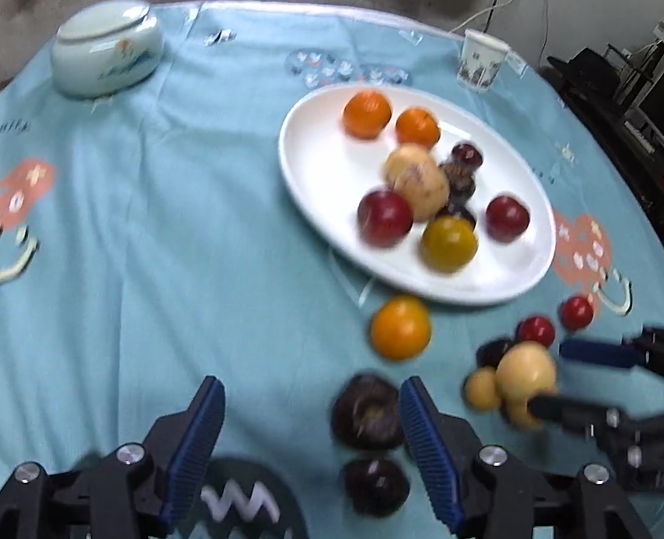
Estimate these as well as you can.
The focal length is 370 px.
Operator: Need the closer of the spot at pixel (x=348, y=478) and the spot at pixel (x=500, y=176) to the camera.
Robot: The spot at pixel (x=348, y=478).
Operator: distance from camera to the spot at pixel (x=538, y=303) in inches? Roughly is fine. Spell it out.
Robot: Eleven inches.
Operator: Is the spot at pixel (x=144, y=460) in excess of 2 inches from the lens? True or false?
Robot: True.
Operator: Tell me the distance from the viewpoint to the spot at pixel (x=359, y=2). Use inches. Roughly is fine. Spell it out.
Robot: Thirty-six inches.
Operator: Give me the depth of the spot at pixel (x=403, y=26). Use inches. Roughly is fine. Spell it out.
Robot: Twenty-two inches.
